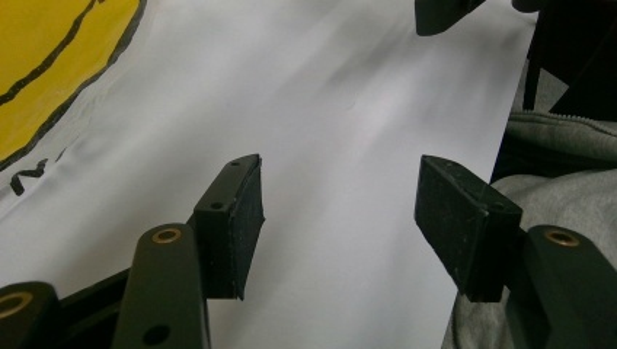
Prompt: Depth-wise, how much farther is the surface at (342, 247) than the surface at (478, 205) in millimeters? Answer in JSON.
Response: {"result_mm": 75}

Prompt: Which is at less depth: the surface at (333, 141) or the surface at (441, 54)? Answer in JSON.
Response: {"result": "surface at (333, 141)"}

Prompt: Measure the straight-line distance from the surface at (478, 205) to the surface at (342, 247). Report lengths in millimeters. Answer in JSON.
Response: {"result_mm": 83}

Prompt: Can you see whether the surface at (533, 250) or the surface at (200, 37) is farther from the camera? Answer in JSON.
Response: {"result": "surface at (200, 37)"}

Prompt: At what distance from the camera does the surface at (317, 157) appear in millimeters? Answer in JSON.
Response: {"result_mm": 167}

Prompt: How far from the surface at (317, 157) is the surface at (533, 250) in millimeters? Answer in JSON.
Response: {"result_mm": 113}

